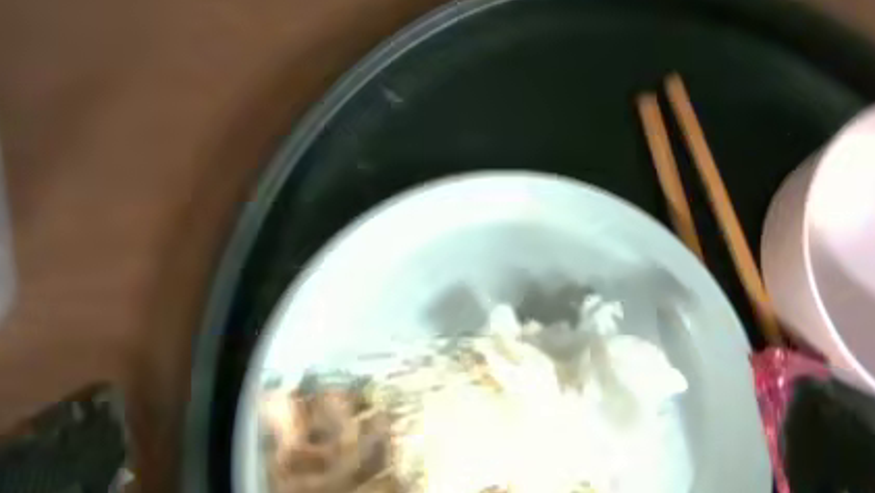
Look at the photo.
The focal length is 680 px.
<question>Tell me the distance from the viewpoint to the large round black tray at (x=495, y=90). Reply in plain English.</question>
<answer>Around 28.8 centimetres.</answer>
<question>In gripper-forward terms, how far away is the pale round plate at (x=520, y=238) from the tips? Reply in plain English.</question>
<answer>The pale round plate is 15.9 centimetres ahead.</answer>
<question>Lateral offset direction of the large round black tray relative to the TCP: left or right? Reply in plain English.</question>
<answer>For the large round black tray, it's right.</answer>
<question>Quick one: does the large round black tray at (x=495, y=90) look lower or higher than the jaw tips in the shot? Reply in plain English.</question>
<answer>The large round black tray at (x=495, y=90) is higher in the shot.</answer>
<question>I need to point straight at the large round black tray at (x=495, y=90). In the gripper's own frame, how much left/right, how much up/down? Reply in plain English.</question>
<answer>Go 1.5 centimetres right and 2.1 centimetres down.</answer>
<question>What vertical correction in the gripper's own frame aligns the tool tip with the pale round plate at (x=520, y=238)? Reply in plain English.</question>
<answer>Move the gripper 6.7 centimetres down.</answer>
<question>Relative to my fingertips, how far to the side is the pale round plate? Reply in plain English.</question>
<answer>Best guess: 2.4 centimetres right.</answer>
